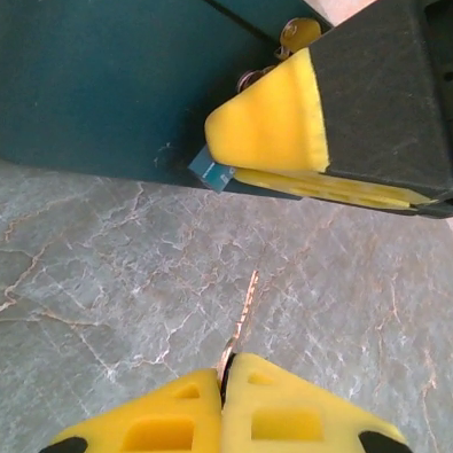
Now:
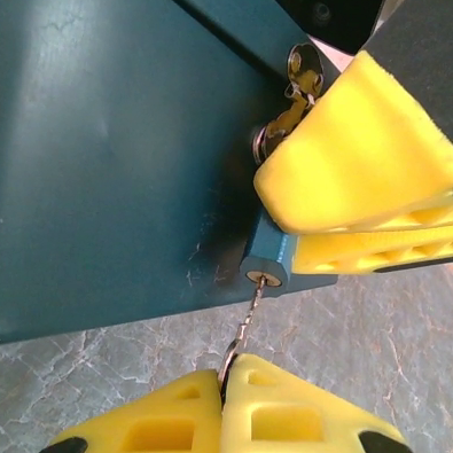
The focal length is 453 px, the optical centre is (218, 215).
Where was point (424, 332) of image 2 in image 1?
[425, 289]
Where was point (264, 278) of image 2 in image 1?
moved
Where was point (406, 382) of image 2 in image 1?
[398, 322]
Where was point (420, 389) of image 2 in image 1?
[409, 331]
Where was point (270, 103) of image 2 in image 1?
moved
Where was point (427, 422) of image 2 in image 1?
[409, 357]
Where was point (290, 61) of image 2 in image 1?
moved
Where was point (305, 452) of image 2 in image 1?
on the gripper
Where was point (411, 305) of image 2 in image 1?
[417, 265]
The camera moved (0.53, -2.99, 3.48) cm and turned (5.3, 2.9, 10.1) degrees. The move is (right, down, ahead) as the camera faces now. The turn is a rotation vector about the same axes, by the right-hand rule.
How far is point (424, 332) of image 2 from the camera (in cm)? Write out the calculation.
Match in image 1: (425, 289)
Lens distortion: small
With the camera's turn undone = (425, 289) rotated by (-5.3, -2.9, -10.1) degrees = (414, 295)
Disparity in y = 295 - 332 = -37 px
Pixels from centre = 295 - 215 = 80 px
Depth = (focal length * move down - pixels from centre * move ahead) / disparity = (453 * (-2.99) - 80 * 3.48) / (-37) = (-1354.47 - 278.4) / (-37) = -1632.87 / (-37) = 44.1 cm
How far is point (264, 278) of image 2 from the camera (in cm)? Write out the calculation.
Match in image 1: it moved, so can't triangulate
Depth by eye: about 9.6 cm
